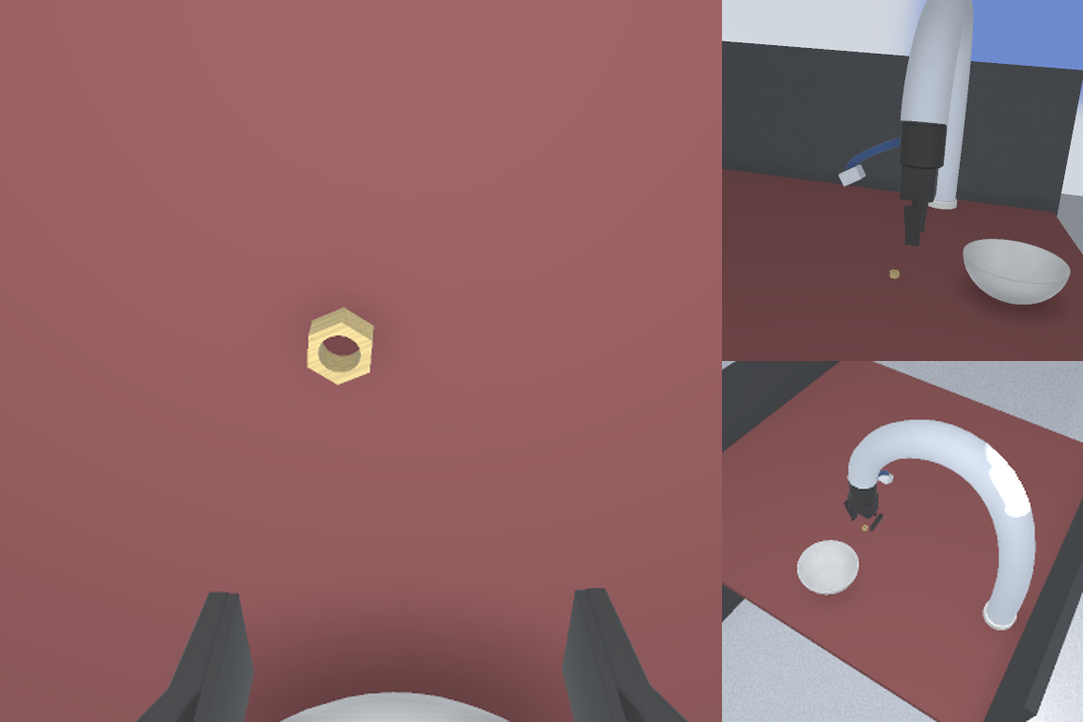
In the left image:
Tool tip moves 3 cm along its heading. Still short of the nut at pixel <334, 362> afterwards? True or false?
True
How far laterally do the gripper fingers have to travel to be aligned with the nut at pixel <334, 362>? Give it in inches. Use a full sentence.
Taken left-right from the claw, the nut at pixel <334, 362> is located 0.7 in to the left.
